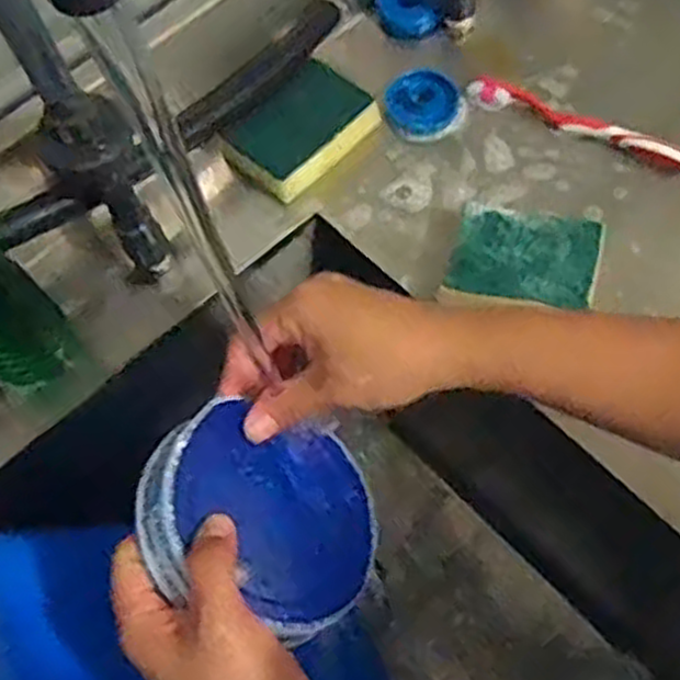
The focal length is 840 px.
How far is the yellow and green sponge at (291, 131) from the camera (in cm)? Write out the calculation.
Edge pixels: (244, 175), (354, 82)
Actual span: about 10.7 cm
Span in the image = sqrt((354 - 244)^2 + (175 - 82)^2) = 144 px
Distance = focal length * actual span / span in the image = 840 * 10.7 / 144 = 62.4 cm
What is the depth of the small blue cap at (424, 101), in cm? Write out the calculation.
Edge pixels: (382, 105), (466, 105)
Actual span: about 6.4 cm
Span in the image = 466 - 382 = 84 px
Distance = focal length * actual span / span in the image = 840 * 6.4 / 84 = 64.0 cm
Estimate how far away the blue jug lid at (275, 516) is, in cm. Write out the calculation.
Edge pixels: (136, 487), (374, 575)
Actual span: about 12.5 cm
Span in the image = sqrt((374 - 136)^2 + (575 - 487)^2) = 254 px
Distance = focal length * actual span / span in the image = 840 * 12.5 / 254 = 41.3 cm
